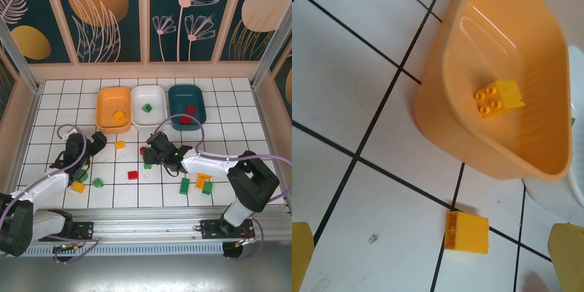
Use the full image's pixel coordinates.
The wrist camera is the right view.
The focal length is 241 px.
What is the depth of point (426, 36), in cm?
26.3
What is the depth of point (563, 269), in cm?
8.5
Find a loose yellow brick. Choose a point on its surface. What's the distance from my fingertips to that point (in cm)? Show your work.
Where the fingertips would meet: at (430, 234), depth ≈ 9.4 cm
Loose yellow brick: at (466, 231), depth ≈ 20.4 cm
Forward = object depth - fingertip depth = 20.4 - 9.4 = 11.0 cm
Right of the fingertips ≈ 3.2 cm
Down from the fingertips ≈ 3.7 cm
Total distance = √(forward² + right² + down²) = √(11.0² + 3.2² + 3.7²) = 12.0 cm
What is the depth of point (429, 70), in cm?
21.6
